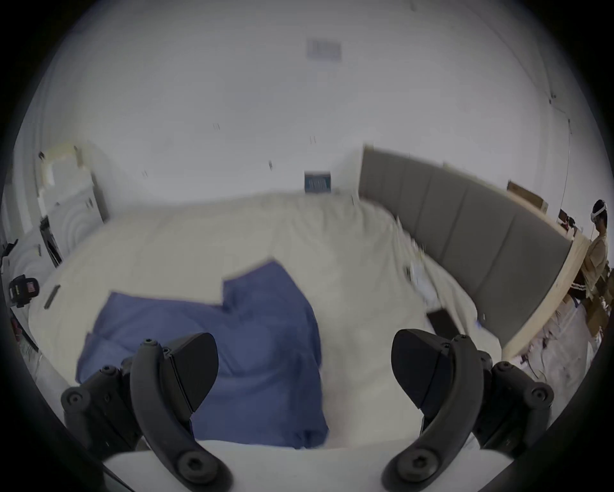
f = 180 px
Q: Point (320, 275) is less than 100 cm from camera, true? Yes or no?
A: yes
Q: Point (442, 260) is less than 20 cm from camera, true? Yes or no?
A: no
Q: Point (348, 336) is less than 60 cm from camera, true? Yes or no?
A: yes
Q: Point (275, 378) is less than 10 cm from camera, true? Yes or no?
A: no
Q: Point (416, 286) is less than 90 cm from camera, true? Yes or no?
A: yes
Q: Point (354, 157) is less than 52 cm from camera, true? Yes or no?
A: no
